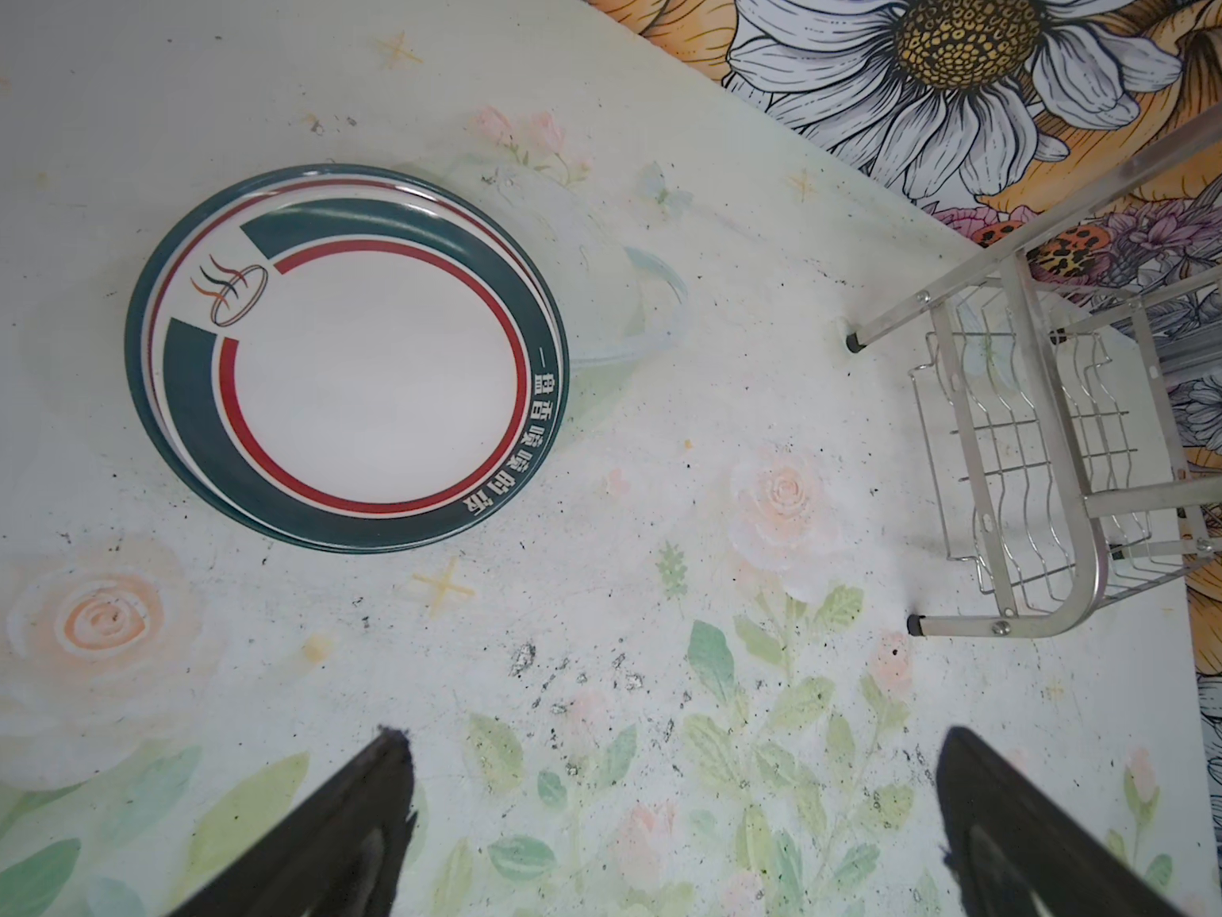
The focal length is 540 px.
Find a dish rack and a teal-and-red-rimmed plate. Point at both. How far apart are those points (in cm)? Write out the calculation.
Dish rack: at (1091, 521), depth ~ 31.2 cm
Teal-and-red-rimmed plate: at (345, 335), depth ~ 29.7 cm
Offset in the image plane ~ 43.7 cm
Depth offset = 31.2 - 29.7 = 1.5 cm
Straight-line distance = sqrt(offset in the image plane**2 + depth offset**2) = sqrt(43.7**2 + 1.5**2) = 43.7 cm
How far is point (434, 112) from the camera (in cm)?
35.4
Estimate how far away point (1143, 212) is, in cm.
54.0
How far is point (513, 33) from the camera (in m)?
0.390
